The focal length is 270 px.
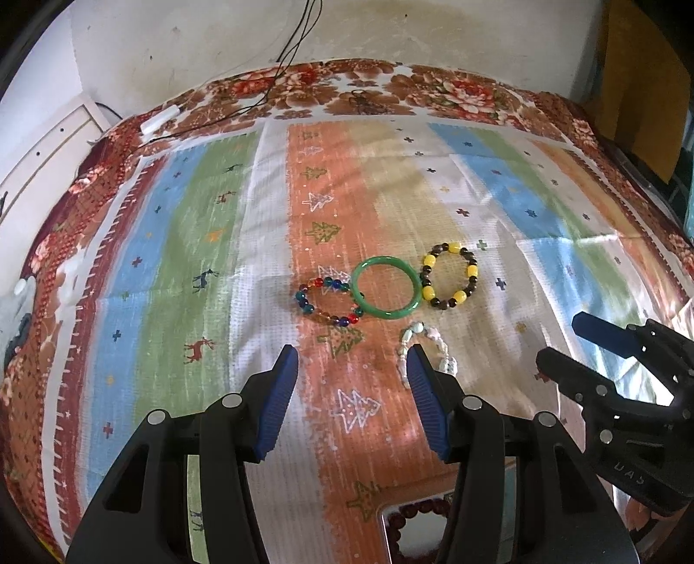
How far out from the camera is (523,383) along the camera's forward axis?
0.684 feet

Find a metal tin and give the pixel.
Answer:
(384, 536)

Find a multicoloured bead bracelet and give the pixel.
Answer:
(328, 301)

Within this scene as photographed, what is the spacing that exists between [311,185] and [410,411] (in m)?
0.324

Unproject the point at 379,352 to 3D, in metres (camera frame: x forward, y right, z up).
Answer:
(0.236, 0.025, -0.060)

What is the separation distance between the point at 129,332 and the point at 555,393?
467mm

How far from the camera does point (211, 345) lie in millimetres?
228

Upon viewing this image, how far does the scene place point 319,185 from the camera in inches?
14.61

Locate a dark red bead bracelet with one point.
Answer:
[418, 510]

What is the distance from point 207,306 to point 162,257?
0.123 m

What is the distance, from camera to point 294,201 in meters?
0.350

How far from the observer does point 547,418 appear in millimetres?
61

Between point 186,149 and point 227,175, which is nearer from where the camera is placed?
point 227,175

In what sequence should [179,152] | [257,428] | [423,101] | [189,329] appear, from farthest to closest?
1. [423,101]
2. [179,152]
3. [189,329]
4. [257,428]

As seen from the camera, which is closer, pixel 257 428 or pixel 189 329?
pixel 257 428

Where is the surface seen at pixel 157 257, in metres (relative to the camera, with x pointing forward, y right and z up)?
(0.290, -0.264, 0.039)

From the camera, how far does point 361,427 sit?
0.639ft

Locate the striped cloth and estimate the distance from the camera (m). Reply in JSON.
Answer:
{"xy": [216, 269], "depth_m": 0.280}

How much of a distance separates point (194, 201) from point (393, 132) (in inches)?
15.76

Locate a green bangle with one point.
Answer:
[385, 293]

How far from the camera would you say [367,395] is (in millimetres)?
212

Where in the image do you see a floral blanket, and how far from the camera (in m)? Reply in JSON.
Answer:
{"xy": [433, 90], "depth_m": 0.624}

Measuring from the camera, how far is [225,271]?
0.915ft
